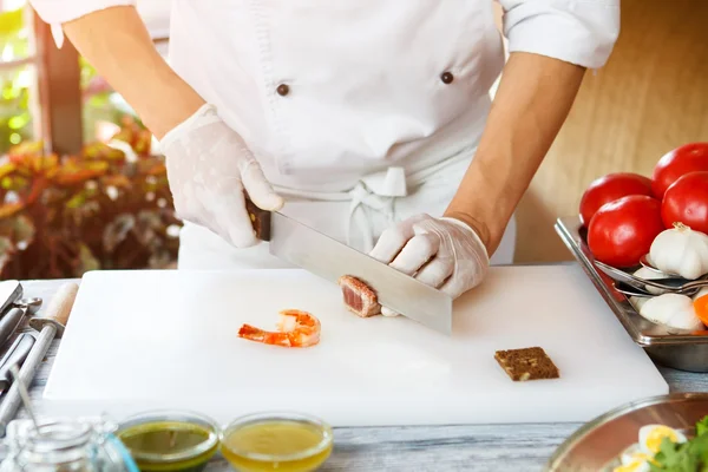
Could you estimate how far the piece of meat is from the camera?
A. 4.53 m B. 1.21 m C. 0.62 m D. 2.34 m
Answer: B.
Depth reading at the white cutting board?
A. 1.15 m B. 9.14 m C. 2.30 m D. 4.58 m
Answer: A.
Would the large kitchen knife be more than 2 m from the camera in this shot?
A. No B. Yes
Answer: A.
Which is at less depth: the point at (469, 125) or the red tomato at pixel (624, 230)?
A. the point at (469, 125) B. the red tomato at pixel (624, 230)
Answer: B.
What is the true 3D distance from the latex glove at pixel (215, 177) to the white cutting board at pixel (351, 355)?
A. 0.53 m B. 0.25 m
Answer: B.
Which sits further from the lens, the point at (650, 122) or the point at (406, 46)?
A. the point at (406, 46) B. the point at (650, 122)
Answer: B.
